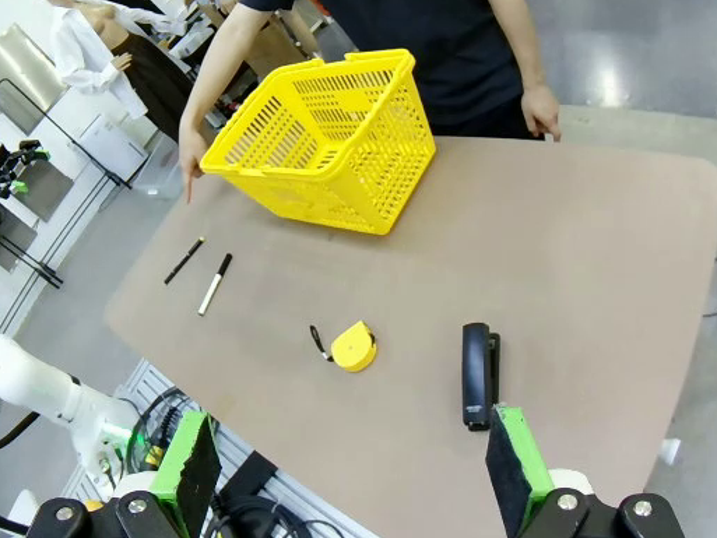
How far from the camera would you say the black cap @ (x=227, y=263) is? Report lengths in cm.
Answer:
97.1 cm
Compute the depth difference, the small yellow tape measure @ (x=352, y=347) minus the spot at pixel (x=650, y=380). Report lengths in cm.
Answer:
20.7 cm
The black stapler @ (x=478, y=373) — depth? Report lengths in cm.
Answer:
53.1 cm
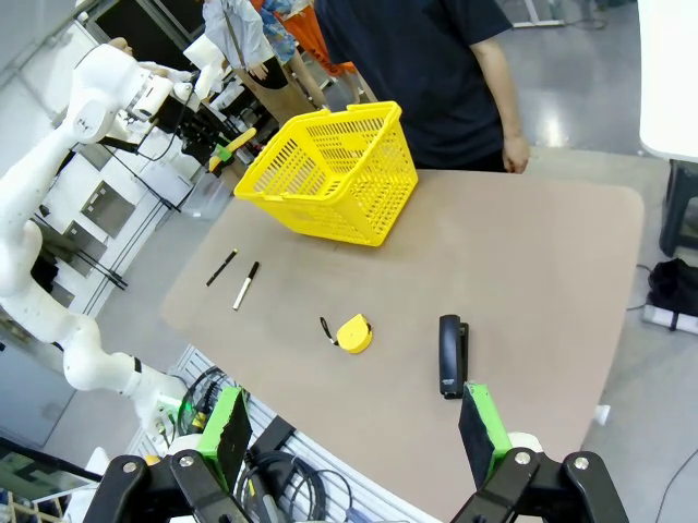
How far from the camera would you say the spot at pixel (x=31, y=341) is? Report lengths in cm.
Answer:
320.8 cm
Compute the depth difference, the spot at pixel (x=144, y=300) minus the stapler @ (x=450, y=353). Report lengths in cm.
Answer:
287.7 cm
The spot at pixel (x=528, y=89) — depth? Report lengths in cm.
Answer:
226.0 cm
